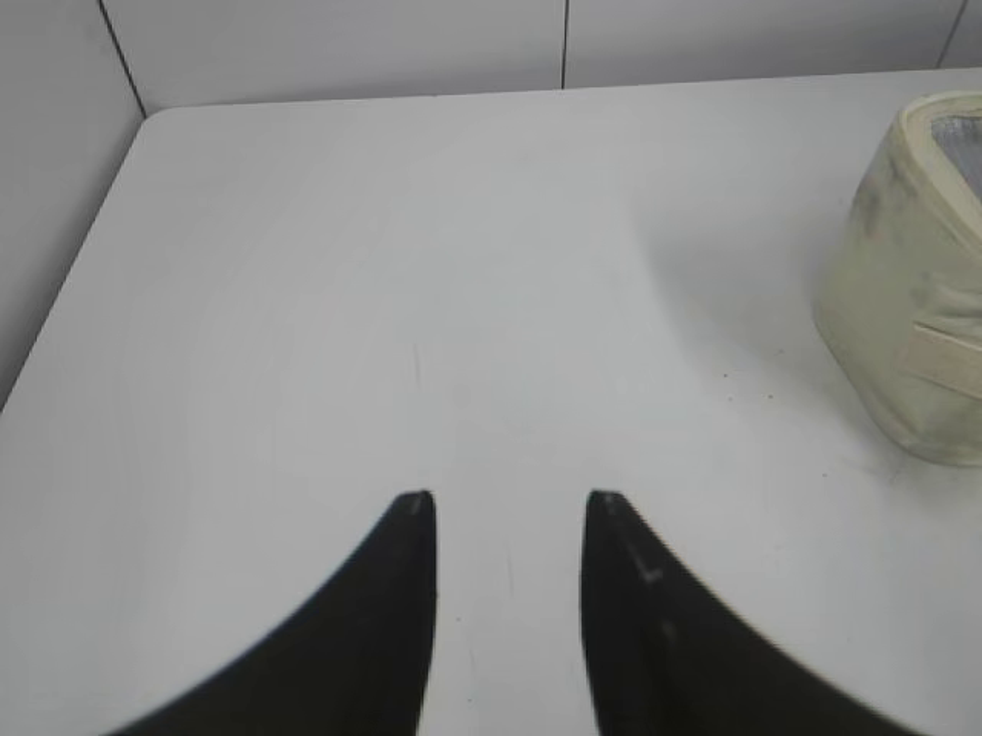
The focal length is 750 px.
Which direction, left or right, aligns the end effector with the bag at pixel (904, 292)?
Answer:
right
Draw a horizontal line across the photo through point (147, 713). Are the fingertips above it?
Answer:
yes
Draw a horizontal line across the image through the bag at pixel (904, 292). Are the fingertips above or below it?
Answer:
below
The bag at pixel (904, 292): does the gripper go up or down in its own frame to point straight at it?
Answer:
down
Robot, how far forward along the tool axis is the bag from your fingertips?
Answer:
26.0 cm
